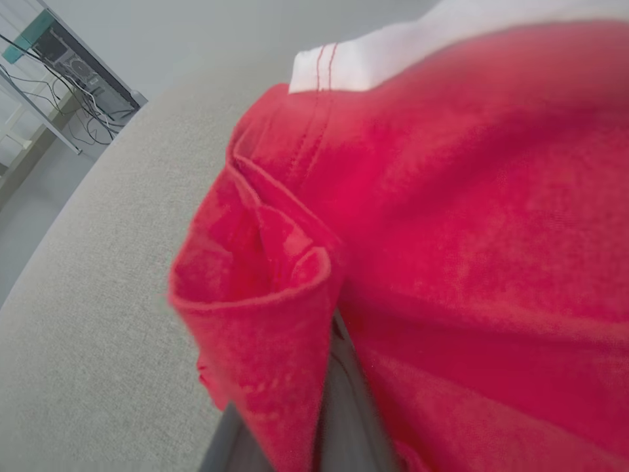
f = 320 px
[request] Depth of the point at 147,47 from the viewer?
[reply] 0.787 m
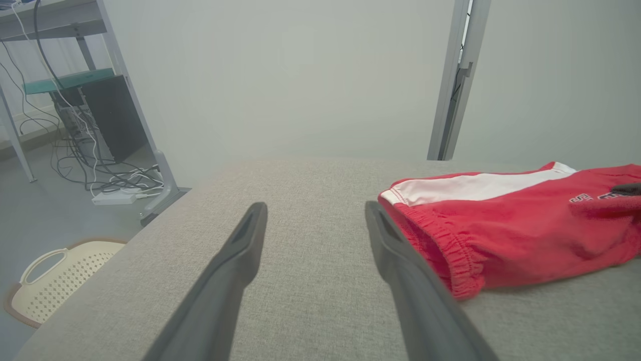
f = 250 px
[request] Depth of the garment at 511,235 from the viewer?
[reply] 0.177 m
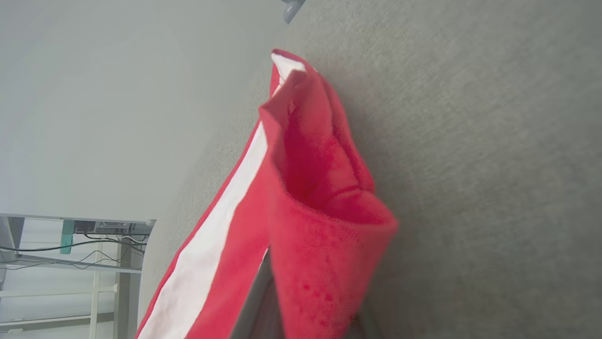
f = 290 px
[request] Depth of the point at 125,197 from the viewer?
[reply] 0.939 m
